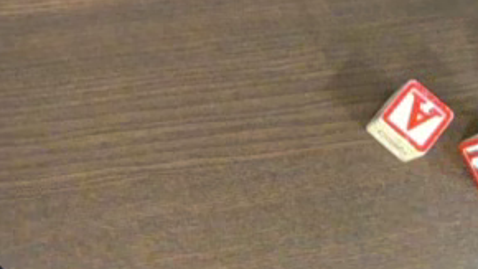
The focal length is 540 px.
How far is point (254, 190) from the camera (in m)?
0.295
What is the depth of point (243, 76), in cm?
31.0
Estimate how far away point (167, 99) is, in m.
0.302
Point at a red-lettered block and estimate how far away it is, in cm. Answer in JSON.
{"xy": [412, 119], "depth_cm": 28.0}
